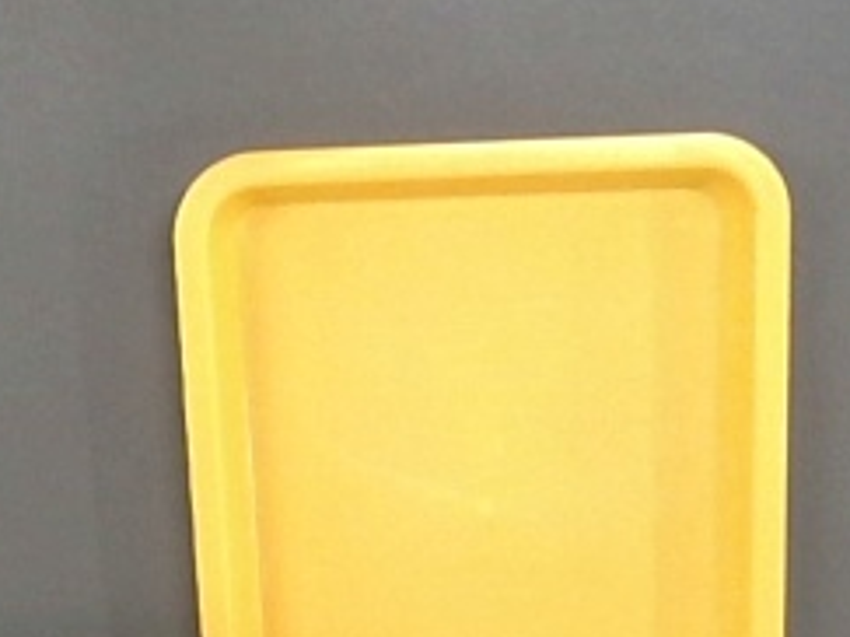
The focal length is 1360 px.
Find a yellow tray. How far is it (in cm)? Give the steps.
Location: (491, 365)
Edge pixels: (193, 513), (783, 492)
Apparent size = sqrt((783 - 193)**2 + (513 - 492)**2) = 590 px
Real size ~ 26.7 cm
Depth = focal length * real size / apparent size = 1360 * 26.7 / 590 = 61.5 cm
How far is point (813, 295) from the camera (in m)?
0.616
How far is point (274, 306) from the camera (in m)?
0.617
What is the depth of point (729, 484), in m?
0.628
